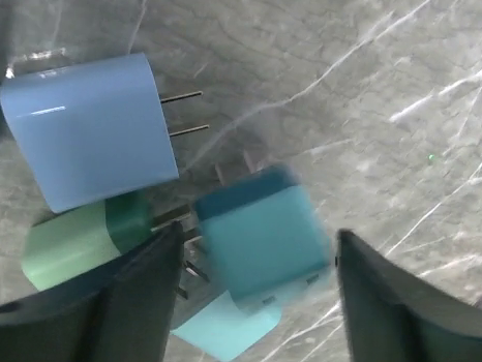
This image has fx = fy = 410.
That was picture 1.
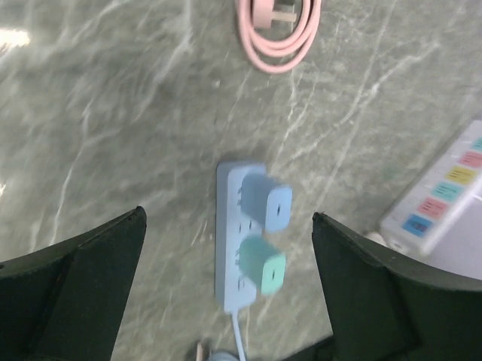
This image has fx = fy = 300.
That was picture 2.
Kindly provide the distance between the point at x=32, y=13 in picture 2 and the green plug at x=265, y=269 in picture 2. Roughly 260 mm.
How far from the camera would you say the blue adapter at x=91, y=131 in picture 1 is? Roughly 124 mm.
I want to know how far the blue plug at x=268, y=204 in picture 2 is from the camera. Roughly 252 mm.
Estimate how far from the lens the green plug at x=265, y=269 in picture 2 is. Roughly 276 mm.
